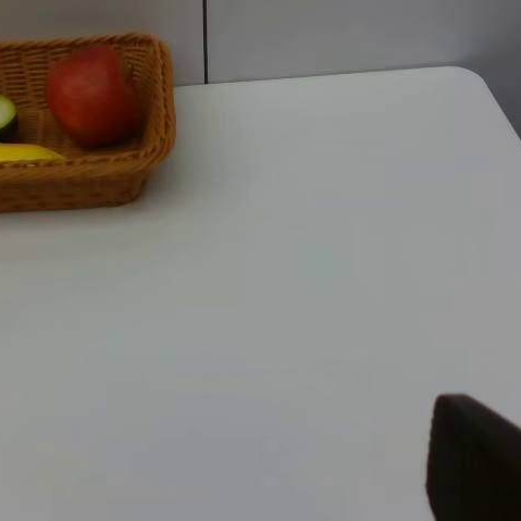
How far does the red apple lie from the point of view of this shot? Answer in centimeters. 53.1 centimetres
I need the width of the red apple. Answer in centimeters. 6.6 centimetres
